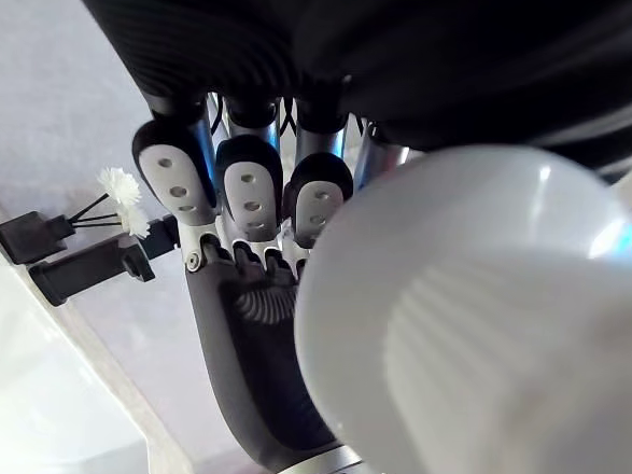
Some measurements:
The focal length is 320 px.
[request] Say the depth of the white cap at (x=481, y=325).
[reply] Roughly 2.2 inches.
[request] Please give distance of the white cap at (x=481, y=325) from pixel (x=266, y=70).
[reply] Close to 2.6 inches.
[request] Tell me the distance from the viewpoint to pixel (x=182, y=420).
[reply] The depth is 25.3 inches.
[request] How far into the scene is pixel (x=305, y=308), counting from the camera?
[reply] Roughly 2.9 inches.
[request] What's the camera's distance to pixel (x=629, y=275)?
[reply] Approximately 1.9 inches.
